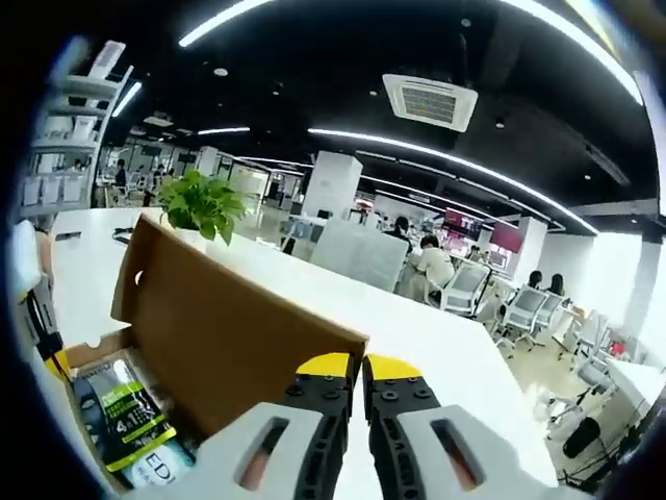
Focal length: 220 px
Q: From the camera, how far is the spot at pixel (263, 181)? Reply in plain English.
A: Looks like 480 centimetres.
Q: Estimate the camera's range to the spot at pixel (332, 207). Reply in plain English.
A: The camera is 521 centimetres from the spot at pixel (332, 207).
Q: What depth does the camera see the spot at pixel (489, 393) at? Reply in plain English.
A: Roughly 39 centimetres from the viewpoint.
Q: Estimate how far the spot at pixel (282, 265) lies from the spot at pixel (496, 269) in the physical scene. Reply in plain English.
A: Roughly 325 centimetres in a straight line.
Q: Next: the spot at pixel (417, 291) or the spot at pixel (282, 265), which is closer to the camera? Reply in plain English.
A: The spot at pixel (282, 265) sits closer.
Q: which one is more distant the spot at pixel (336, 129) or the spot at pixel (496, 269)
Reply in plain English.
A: The spot at pixel (336, 129) is the farther one.
